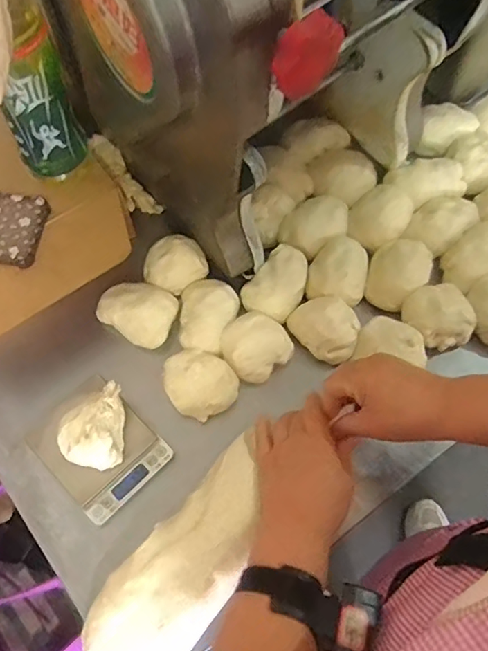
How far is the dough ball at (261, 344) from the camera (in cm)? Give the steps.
Opposite edges: (227, 325), (268, 379)
Real size ~ 7.3 cm
Size in pixels = sqrt((268 - 227)**2 + (379 - 325)**2) = 68 px
Focal length ~ 520 px
Distance = focal length * real size / size in pixels = 520 * 7.3 / 68 = 55.8 cm
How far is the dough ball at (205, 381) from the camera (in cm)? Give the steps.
Opposite edges: (163, 385), (239, 385)
Real size ~ 8.0 cm
Size in pixels = 239 - 163 = 76 px
Distance = focal length * real size / size in pixels = 520 * 8.0 / 76 = 54.7 cm
